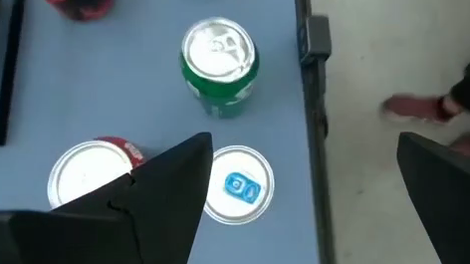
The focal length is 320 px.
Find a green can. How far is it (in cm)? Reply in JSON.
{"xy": [218, 54], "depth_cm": 25.0}
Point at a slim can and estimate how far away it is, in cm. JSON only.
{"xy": [101, 158], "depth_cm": 22.5}
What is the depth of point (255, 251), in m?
0.33
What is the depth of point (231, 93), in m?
0.26
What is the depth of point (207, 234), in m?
0.33
